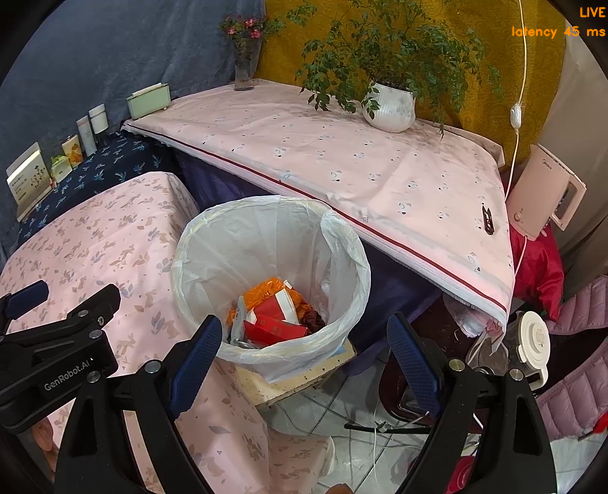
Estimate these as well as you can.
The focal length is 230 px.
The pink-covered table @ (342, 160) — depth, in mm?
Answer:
424
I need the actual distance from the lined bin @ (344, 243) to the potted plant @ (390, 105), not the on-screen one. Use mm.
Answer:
459
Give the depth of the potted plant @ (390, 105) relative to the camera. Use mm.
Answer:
504
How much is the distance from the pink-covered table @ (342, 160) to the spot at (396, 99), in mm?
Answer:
291
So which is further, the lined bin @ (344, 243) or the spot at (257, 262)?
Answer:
spot at (257, 262)
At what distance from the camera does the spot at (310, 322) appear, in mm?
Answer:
387
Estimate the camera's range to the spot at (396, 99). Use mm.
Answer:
489
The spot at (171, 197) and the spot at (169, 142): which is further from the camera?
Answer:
spot at (169, 142)
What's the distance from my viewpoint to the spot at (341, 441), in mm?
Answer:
691
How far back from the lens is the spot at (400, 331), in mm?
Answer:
94
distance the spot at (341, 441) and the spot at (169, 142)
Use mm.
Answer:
1160
